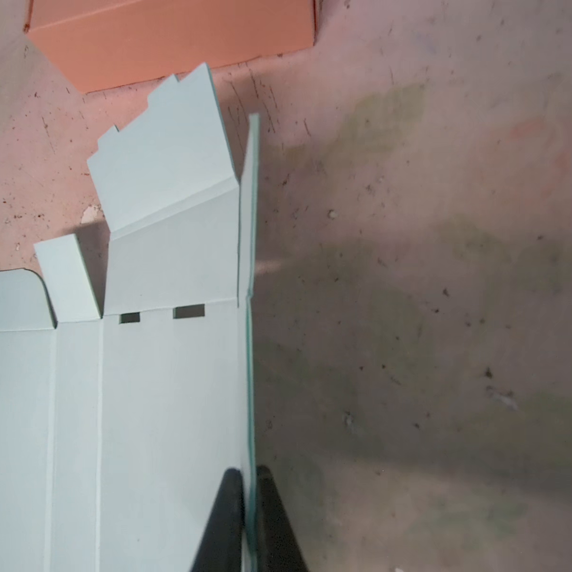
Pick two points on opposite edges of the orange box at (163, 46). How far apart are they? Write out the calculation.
Actual size ~ 14.8 cm
Edges: (37, 46), (310, 46)
Size in pixels = 310 - 37 = 273 px
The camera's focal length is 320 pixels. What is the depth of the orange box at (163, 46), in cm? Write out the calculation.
Distance from the camera = focal length * actual size / size in pixels = 320 * 14.8 / 273 = 17.3 cm
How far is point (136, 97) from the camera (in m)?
0.20
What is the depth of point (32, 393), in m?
0.20
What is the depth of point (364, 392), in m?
0.14
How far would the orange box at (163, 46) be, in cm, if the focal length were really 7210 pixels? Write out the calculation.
Distance from the camera = focal length * actual size / size in pixels = 7210 * 14.8 / 273 = 390.9 cm
